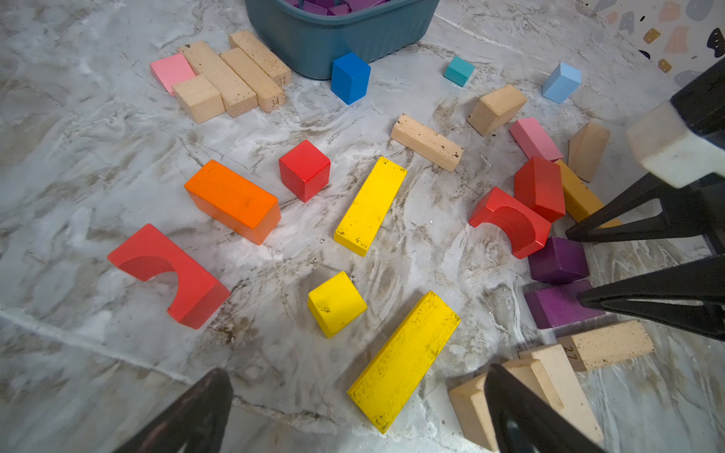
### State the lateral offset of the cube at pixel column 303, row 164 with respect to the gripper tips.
4.2 centimeters left.

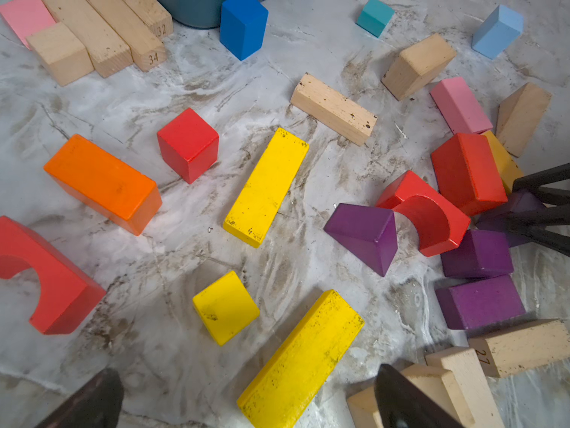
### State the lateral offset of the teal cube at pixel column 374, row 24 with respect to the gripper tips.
13.1 centimeters right.

